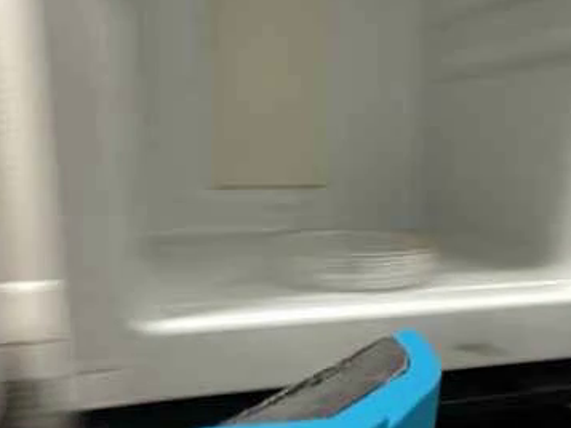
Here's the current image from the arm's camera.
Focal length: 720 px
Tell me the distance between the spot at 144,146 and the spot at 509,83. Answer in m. It's about 0.272 meters.
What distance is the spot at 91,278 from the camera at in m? 0.303 meters or so.
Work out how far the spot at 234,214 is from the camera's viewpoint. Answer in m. Around 0.582 meters.
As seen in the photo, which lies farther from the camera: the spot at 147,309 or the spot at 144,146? The spot at 144,146, by depth.
